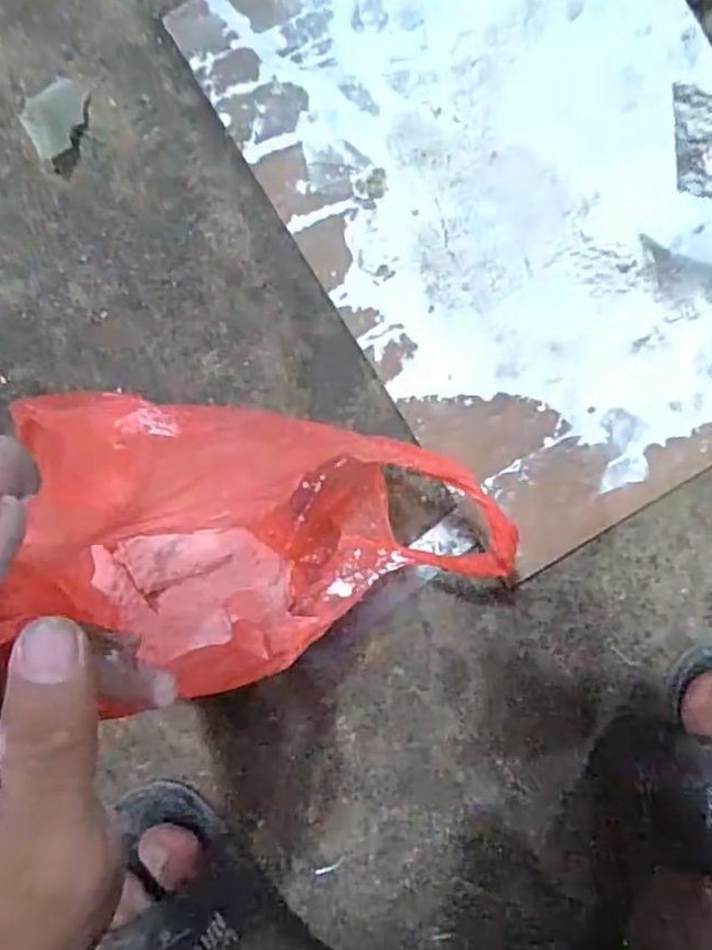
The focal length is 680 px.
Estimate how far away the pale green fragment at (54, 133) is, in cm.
42.5
